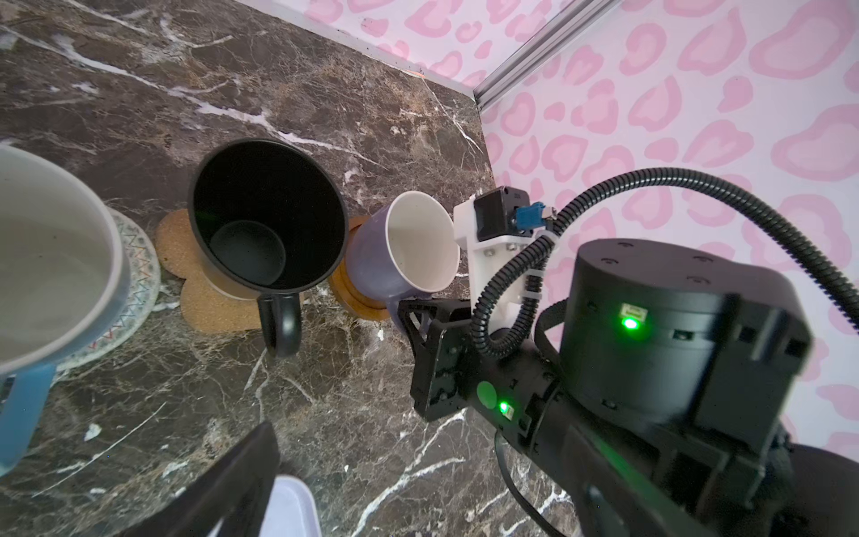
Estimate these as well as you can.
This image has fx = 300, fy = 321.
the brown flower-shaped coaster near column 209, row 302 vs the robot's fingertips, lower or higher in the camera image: higher
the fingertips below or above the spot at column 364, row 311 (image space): below
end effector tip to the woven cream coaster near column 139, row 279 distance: 230 millimetres
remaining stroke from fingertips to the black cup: 184 millimetres
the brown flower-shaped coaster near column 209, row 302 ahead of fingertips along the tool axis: 138 millimetres
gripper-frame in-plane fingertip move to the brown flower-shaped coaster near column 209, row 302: 159 millimetres to the left; 39 millimetres down
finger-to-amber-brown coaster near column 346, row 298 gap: 220 millimetres
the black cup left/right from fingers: 125 millimetres to the left
